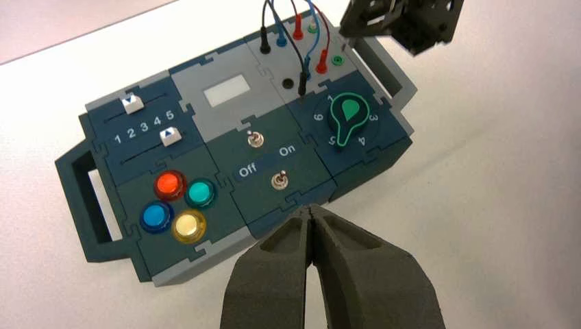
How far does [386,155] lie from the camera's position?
32.0cm

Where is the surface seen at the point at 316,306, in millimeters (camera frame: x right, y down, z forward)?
(32, 165, 347)

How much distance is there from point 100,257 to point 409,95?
366 millimetres

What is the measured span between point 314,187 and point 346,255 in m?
0.219

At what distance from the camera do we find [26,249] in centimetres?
36.1

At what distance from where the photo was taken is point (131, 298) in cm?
34.5

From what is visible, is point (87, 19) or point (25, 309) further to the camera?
point (87, 19)

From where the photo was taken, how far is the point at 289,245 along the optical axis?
9.3 cm

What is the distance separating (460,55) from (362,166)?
1.015 feet

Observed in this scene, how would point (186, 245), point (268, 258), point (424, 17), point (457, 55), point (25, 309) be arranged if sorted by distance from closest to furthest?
1. point (268, 258)
2. point (424, 17)
3. point (186, 245)
4. point (25, 309)
5. point (457, 55)

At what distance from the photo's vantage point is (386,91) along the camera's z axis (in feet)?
1.302

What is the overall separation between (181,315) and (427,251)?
1.004 ft

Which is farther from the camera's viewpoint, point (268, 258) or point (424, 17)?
point (424, 17)

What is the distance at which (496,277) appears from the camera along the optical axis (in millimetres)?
361

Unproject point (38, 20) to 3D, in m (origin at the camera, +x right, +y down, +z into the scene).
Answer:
(-0.412, -0.239, 0.481)

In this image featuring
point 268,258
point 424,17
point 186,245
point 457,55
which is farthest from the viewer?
point 457,55

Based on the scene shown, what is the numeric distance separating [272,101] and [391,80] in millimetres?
148

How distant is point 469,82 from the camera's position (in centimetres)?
45.5

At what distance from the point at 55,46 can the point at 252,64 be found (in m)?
0.352

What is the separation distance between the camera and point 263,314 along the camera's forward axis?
0.069 m

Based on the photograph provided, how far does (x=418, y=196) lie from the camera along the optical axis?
15.48 inches

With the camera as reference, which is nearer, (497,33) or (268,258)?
(268,258)

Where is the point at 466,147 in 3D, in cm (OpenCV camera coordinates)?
(25.1, -2.6, 41.8)
